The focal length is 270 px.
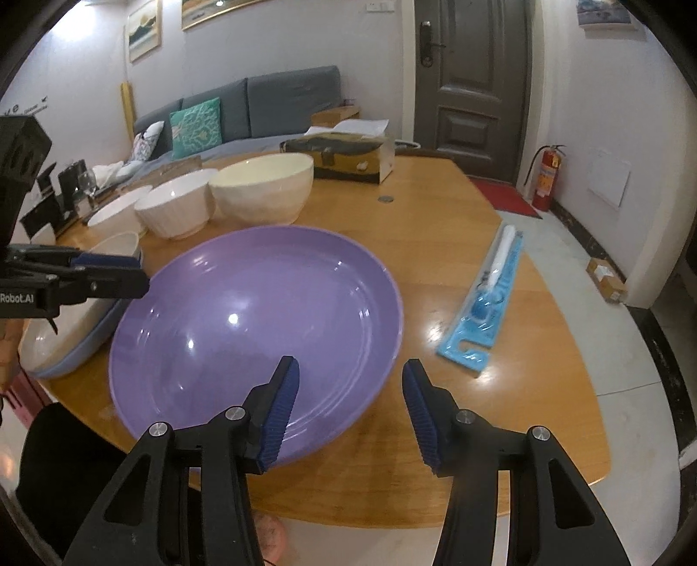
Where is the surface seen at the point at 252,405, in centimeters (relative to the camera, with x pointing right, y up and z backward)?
(-3.3, -3.7, -8.3)

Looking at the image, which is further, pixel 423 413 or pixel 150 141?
pixel 150 141

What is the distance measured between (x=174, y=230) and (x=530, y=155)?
215.6 centimetres

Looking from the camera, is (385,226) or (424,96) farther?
(424,96)

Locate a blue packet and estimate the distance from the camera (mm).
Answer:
[493, 300], 184 mm

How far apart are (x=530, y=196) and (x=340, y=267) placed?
80.87 inches

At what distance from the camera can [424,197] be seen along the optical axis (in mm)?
340

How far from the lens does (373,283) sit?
0.17 metres

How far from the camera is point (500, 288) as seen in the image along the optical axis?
197 mm

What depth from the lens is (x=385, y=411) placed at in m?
0.13

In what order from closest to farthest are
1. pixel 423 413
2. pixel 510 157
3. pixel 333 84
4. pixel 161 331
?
pixel 423 413, pixel 161 331, pixel 333 84, pixel 510 157

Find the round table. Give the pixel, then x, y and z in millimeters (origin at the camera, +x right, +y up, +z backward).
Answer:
(500,414), at (88, -67, -126)

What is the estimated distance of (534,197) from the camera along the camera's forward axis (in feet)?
4.80

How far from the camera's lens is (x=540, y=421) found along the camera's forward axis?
0.12m

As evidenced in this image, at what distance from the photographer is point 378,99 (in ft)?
4.49

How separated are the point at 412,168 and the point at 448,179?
0.07m

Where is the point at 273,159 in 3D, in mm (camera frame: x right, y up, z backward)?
(-94, 174, -297)

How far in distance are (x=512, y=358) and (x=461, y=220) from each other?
19.2 centimetres

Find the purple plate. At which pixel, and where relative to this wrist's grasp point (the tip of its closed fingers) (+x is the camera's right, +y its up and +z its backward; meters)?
[254, 322], offset (-0.065, 0.019, -0.046)

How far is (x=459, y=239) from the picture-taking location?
260mm
